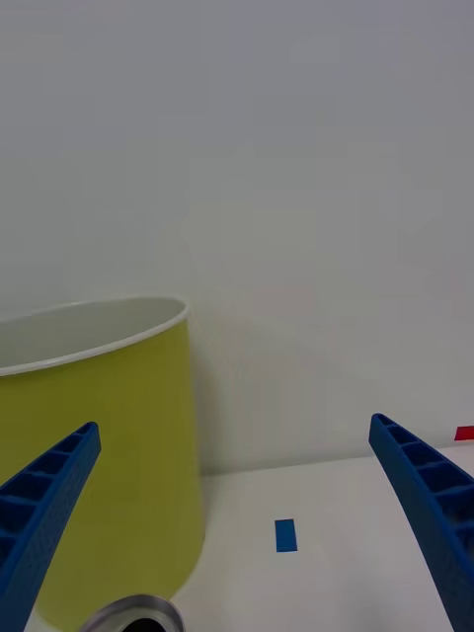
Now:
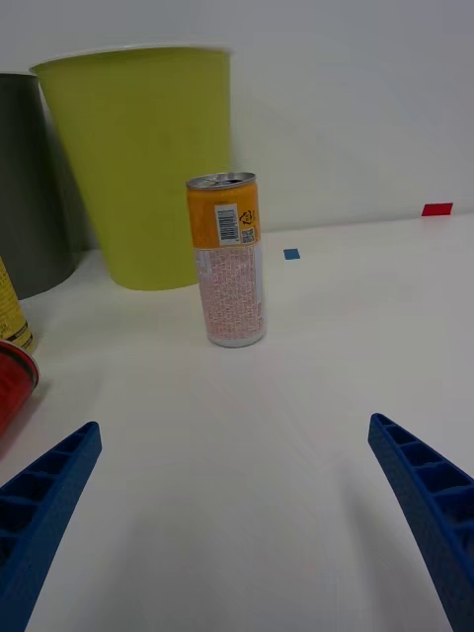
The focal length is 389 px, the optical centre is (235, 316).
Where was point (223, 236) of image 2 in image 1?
out of view
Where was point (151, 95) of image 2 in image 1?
[58, 412]
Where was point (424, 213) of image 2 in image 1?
[456, 438]
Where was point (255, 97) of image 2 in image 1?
[232, 322]
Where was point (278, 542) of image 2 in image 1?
out of view
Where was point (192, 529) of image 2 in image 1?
out of view
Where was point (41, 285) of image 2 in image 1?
out of view
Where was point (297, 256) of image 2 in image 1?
[294, 544]
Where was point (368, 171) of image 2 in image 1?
[381, 394]
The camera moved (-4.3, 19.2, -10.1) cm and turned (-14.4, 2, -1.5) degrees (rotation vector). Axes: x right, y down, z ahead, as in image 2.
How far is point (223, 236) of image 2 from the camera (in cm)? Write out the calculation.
Same point in image 1: out of view, so can't triangulate
Estimated depth ≈ 27.8 cm
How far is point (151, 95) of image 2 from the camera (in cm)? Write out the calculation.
Same point in image 1: (58, 412)
Lens distortion: small
Corrected for the turn = (58, 412) rotated by (14.4, -2, 1.5) degrees = (45, 308)
Shift in y = 308 − 95 = 213 px
Pixels from centre = 308 − 316 = -8 px
Depth = (focal length × move down − pixels from centre × move ahead) / shift = (389 × 19.2 − (-8) × (-10.1)) / 213 = (7468.8 − 80.8) / 213 = 7388 / 213 = 34.7 cm
